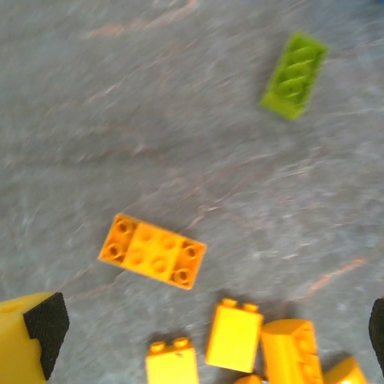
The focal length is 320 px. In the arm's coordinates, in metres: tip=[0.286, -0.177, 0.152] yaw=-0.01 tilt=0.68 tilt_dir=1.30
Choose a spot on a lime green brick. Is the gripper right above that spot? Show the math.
Lime green brick: at (292, 77)
Spot straight below the gripper: (184, 279)
Offset right in the picture ≈ 0.082 m
Offset up in the picture ≈ 0.154 m
Picture right, in the arm's axes = (cos(yaw), sin(yaw)) = (cos(-0.01), sin(-0.01)) = (1.000, -0.010)
Picture up, in the arm's axes = (-sin(yaw), cos(yaw)) = (0.010, 1.000)
Move = offset right × picture right + offset up × picture up = 0.082 × (1.000, -0.010) + 0.154 × (0.010, 1.000) = (0.084, 0.153) m
New position = tip + move = (0.286, -0.177) + (0.084, 0.153) = (0.370, -0.024) m
Length of the move = √(0.084² + 0.153²) = 0.175 m
Lined up (within 0.02 m)? 0.175 ≥ 0.02, so no
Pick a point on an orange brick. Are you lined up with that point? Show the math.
Orange brick: at (152, 251)
Spot straight below the gripper: (184, 279)
Offset right in the picture ≈ -0.021 m
Offset up in the picture ≈ 0.019 m
Picture right, in the arm's axes = (cos(yaw), sin(yaw)) = (cos(-0.01), sin(-0.01)) = (1.000, -0.010)
Picture up, in the arm's axes = (-sin(yaw), cos(yaw)) = (0.010, 1.000)
Move = offset right × picture right + offset up × picture up = -0.021 × (1.000, -0.010) + 0.019 × (0.010, 1.000) = (-0.021, 0.019) m
New position = tip + move = (0.286, -0.177) + (-0.021, 0.019) = (0.265, -0.158) m
Length of the move = √((-0.021)² + 0.019²) = 0.028 m
Lined up (within 0.02 m)? 0.028 ≥ 0.02, so no
